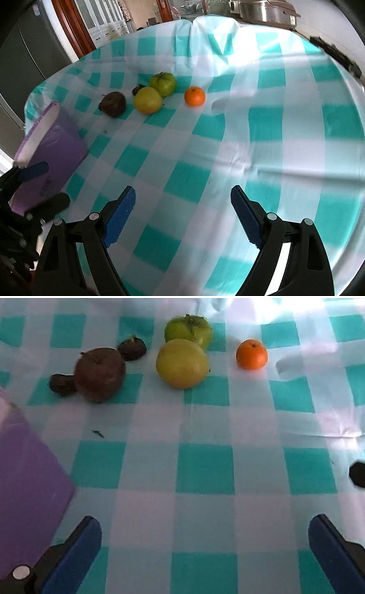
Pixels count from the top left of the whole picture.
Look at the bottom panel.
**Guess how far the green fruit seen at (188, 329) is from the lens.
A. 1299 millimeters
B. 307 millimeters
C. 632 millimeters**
B.

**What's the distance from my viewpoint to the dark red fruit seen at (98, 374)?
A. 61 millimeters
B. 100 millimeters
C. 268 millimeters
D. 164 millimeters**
C.

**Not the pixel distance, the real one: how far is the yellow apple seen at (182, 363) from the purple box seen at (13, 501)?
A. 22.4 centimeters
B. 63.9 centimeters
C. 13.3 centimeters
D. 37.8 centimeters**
A.

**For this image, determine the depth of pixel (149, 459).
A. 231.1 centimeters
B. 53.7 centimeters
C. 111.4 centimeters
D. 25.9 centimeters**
D.

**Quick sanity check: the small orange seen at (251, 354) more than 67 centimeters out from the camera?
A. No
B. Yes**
A.

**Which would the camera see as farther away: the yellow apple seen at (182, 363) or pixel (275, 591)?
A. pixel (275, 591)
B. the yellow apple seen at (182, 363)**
B.

